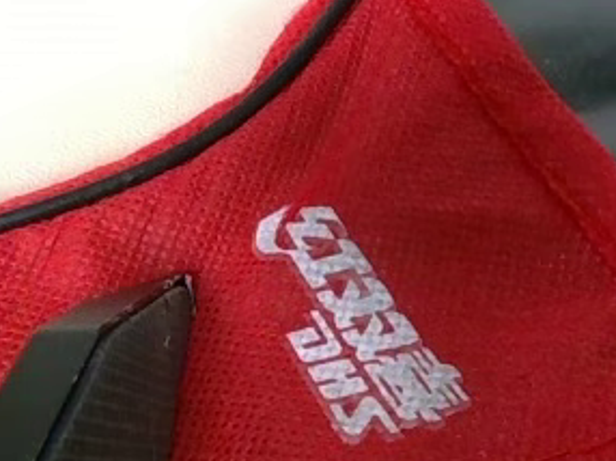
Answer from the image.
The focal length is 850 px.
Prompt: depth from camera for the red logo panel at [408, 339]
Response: About 3.9 in.

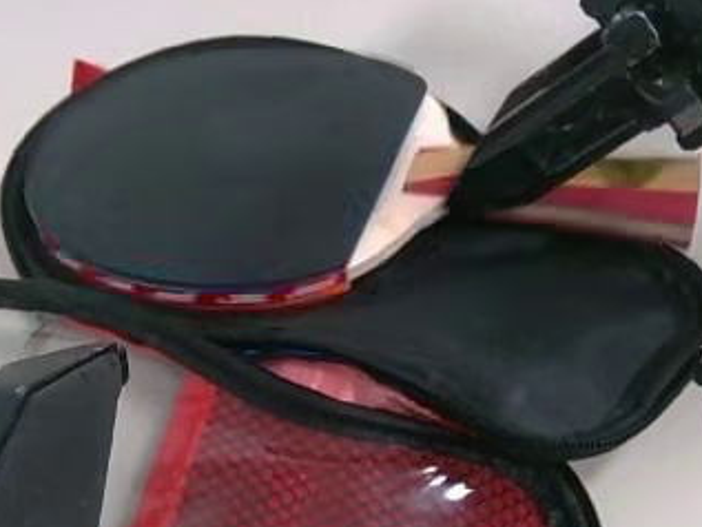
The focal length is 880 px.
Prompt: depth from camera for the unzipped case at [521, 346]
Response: About 10.0 in.

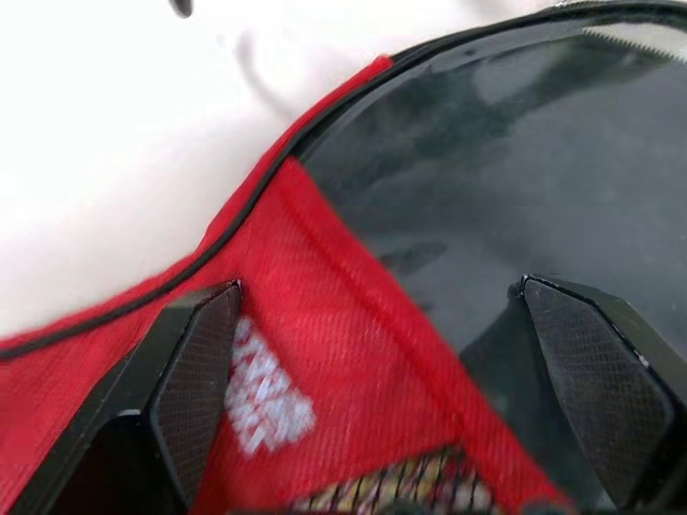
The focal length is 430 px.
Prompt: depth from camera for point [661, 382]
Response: About 2.4 in.

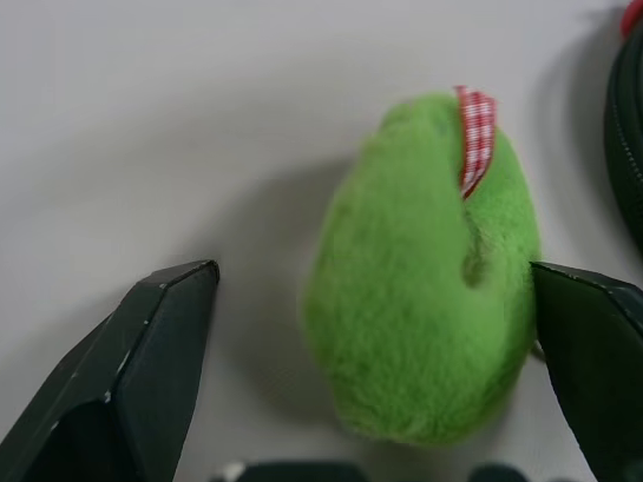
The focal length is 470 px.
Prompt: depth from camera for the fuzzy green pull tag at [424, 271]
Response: About 2.8 in.

